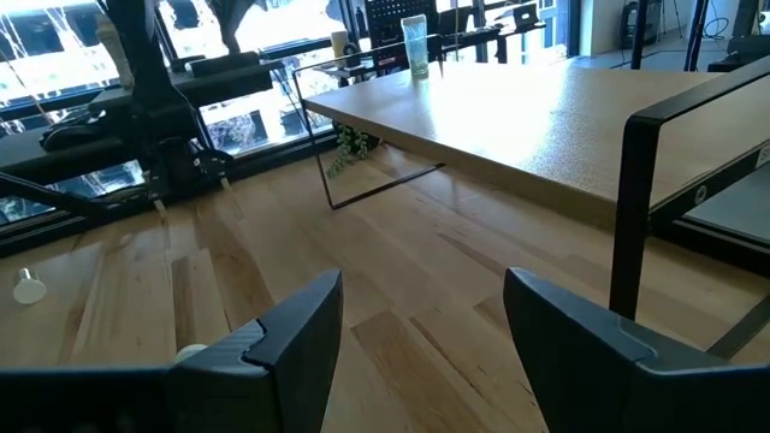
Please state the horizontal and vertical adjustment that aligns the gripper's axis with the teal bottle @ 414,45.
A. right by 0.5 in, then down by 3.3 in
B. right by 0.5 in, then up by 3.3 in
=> B. right by 0.5 in, then up by 3.3 in
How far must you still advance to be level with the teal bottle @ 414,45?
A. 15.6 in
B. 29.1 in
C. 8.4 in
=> A. 15.6 in
